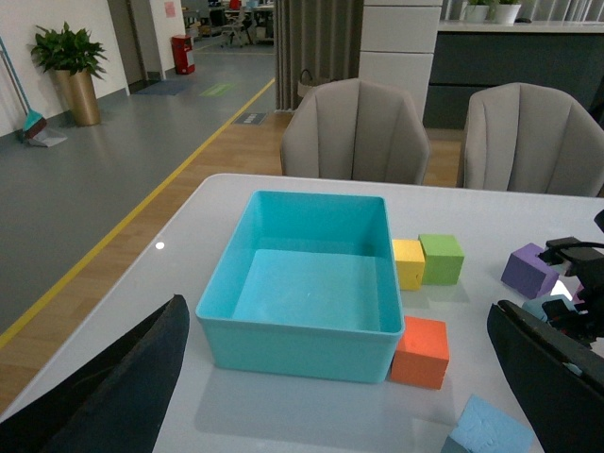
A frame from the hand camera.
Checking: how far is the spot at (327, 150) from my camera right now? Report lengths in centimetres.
103.6 centimetres
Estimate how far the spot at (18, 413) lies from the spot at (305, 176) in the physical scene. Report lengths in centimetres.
100.6 centimetres
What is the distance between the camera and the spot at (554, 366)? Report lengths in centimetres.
7.7 centimetres
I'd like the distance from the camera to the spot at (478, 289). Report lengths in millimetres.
619 millimetres
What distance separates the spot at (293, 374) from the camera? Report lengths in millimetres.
475 millimetres
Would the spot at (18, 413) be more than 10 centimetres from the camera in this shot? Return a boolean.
false
